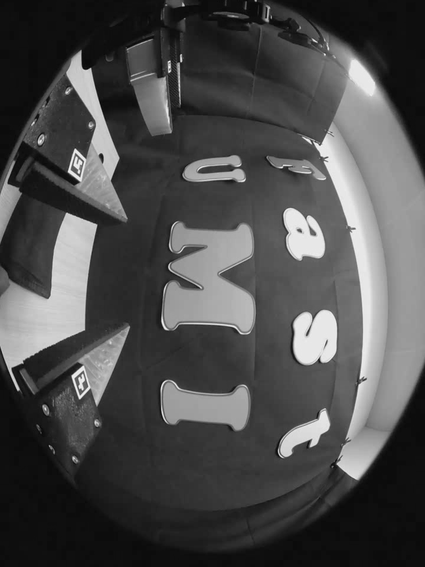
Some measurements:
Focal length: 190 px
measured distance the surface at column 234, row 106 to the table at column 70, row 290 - 135.6 cm
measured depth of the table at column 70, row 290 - 46.4 cm
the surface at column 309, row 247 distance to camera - 68.8 cm
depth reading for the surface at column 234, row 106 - 77.6 cm
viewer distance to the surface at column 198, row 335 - 55.9 cm
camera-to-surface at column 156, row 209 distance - 65.6 cm
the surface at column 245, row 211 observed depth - 67.3 cm
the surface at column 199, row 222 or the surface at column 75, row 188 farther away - the surface at column 199, row 222
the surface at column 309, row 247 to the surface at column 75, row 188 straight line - 83.3 cm
